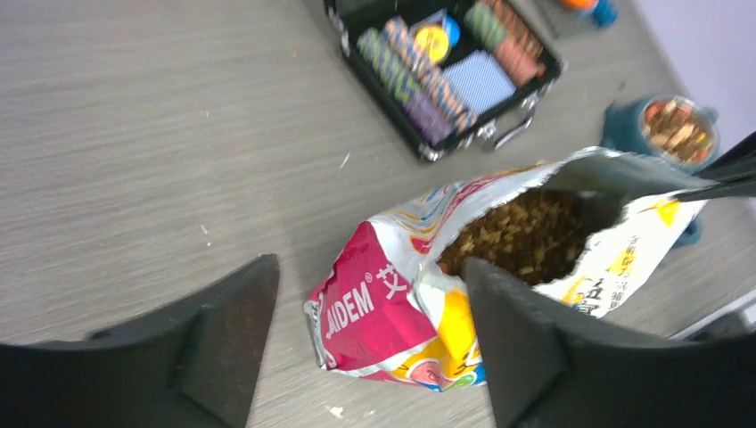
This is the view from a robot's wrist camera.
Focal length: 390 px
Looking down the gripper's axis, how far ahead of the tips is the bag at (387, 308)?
approximately 0.041 meters
